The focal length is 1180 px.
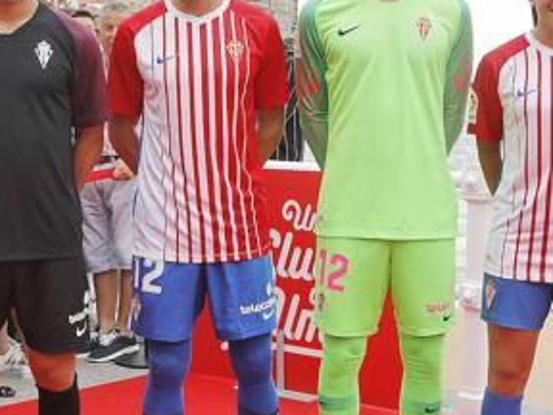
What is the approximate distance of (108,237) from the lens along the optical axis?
6053mm

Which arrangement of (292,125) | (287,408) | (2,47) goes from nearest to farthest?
(2,47) < (287,408) < (292,125)

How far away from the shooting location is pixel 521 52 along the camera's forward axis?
345 centimetres

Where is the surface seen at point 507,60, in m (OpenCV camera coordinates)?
(0.68, -0.43, 3.47)

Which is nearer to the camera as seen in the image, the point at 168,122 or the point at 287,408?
the point at 168,122

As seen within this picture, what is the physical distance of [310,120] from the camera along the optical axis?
12.0 ft

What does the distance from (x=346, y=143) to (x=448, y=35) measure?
439 mm

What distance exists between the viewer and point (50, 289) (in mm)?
3244

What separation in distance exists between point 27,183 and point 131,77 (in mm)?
511

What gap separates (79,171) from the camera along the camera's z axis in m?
3.41

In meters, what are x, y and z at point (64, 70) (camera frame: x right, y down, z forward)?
(-0.58, -0.38, 3.22)

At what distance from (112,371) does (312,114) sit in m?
2.45

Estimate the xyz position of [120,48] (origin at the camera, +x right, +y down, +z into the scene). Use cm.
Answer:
(-46, -47, 347)

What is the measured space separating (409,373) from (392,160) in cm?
69

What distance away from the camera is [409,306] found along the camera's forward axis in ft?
11.5

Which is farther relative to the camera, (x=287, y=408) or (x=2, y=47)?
(x=287, y=408)

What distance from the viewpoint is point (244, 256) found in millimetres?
3461

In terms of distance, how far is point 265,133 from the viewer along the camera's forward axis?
362cm

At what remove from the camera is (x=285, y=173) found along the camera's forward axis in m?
5.21

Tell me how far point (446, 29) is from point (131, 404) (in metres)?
2.41

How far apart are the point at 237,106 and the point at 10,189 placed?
70cm

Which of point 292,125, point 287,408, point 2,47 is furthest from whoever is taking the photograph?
point 292,125

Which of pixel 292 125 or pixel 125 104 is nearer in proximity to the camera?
pixel 125 104
